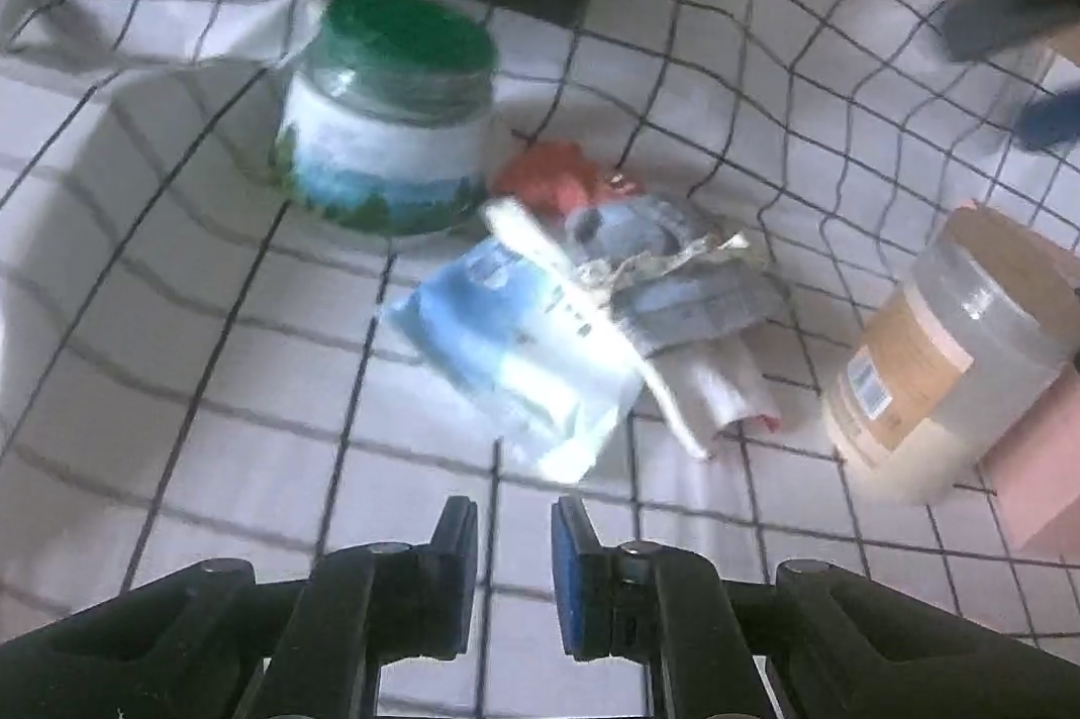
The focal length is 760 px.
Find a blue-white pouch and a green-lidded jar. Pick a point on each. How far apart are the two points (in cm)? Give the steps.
Blue-white pouch: at (519, 363), depth ≈ 24.7 cm
Green-lidded jar: at (388, 120), depth ≈ 24.1 cm
Offset in the image plane ≈ 9.1 cm
Depth offset = 24.7 - 24.1 = 0.6 cm
Total distance = sqrt(offset in the image plane^2 + depth offset^2) = sqrt(9.1^2 + 0.6^2) = 9.1 cm
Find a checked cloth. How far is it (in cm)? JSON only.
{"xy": [4, 272], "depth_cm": 17.8}
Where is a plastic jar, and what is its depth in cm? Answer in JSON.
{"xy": [944, 352], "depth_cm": 23.6}
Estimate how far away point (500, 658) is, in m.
0.19
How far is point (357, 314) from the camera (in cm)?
26.0
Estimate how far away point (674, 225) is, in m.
0.28
